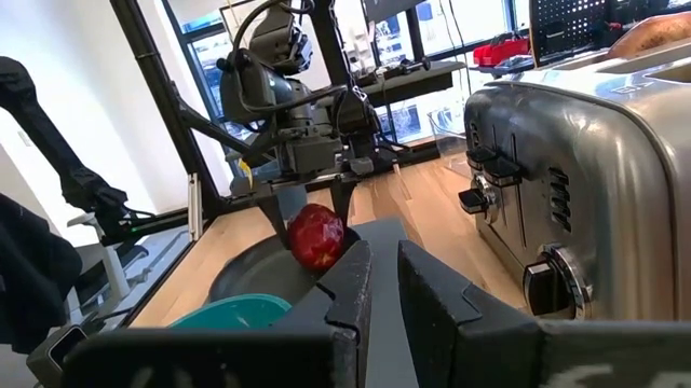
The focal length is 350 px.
(1) Tell me how far into the scene the spot at (x=45, y=254) sits, measured from the camera. [m]
Solution: about 1.119 m
(2) Estimate how far from the lens the spot at (x=70, y=105) is. [m]
Solution: about 2.582 m
(3) Where along the depth axis is the spot at (x=572, y=82), counting from the camera in m?
Solution: about 0.233 m
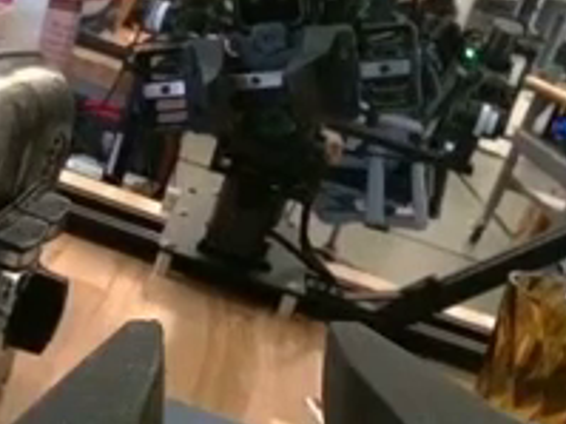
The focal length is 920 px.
(4) Tell me how far into the scene the spot at (x=66, y=248) sits, measured from the camera. [m]
Solution: about 0.731 m
(5) Estimate how far from the lens the spot at (x=7, y=391) is. [m]
Solution: about 0.493 m
(6) Where along the depth axis is the spot at (x=294, y=78), counting from the camera in m?
Solution: about 0.570 m
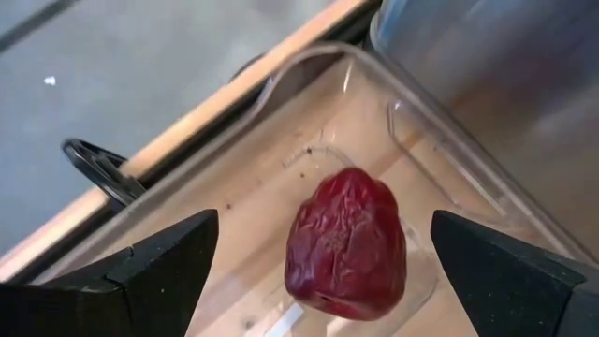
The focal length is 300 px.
(7) Tell me how far into the scene the spot at (x=158, y=28) sits, measured from the camera. [m]
Solution: about 1.279 m
(8) Estimate how far from the lens the spot at (x=563, y=68) is. [m]
Solution: about 0.135 m
(9) Where along the depth axis is the spot at (x=443, y=50), counting from the camera in m?
Solution: about 0.182 m
